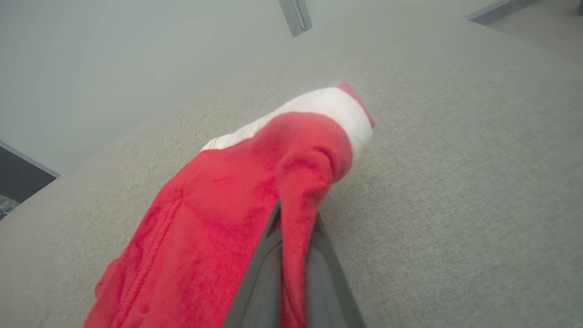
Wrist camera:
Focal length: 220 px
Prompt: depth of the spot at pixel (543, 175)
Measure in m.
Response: 0.130

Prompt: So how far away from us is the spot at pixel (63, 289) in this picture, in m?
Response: 0.231

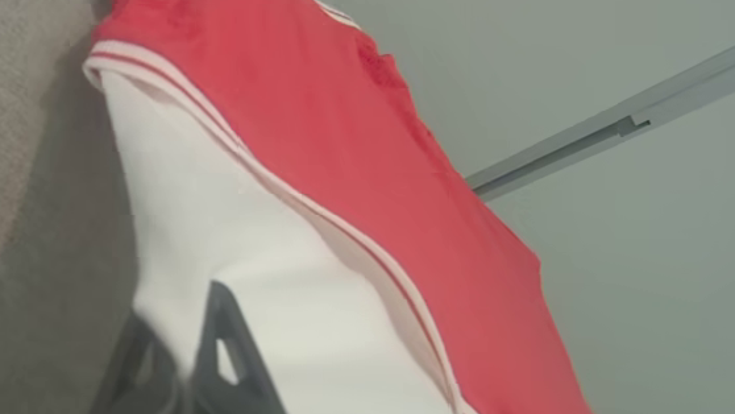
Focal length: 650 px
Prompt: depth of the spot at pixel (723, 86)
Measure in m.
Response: 0.894

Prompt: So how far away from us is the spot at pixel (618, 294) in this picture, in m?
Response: 1.084

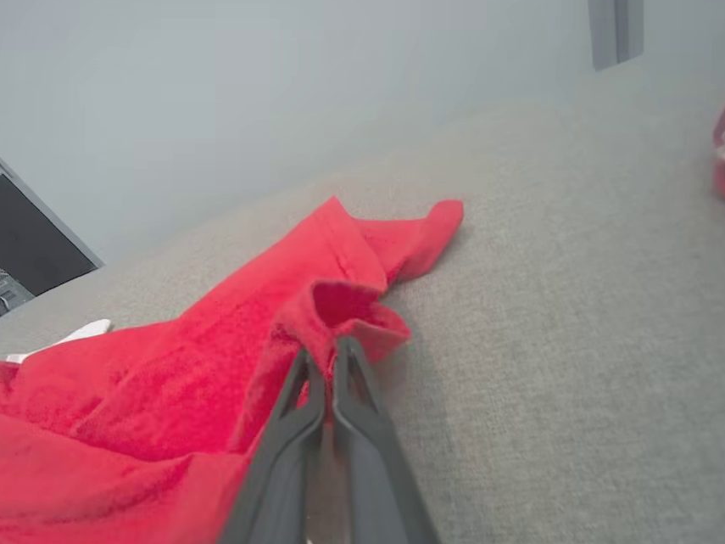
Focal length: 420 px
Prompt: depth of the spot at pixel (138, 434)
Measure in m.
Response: 0.185

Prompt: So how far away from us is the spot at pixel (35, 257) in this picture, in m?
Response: 1.330

